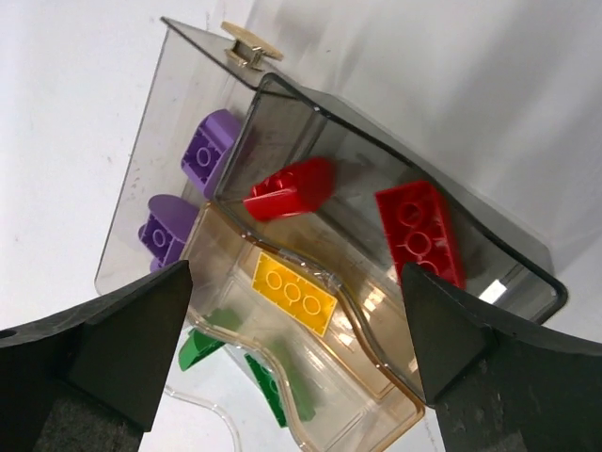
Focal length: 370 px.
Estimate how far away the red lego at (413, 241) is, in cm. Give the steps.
Actual size: about 3.2 cm
Edges: (389, 248), (452, 231)
Size in pixels = sqrt((452 - 389)^2 + (248 - 231)^2) = 65 px
Depth = focal length * actual size / size in pixels = 370 * 3.2 / 65 = 18.2 cm
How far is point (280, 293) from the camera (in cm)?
25.0
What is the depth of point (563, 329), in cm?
19.0
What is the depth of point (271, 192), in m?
0.201
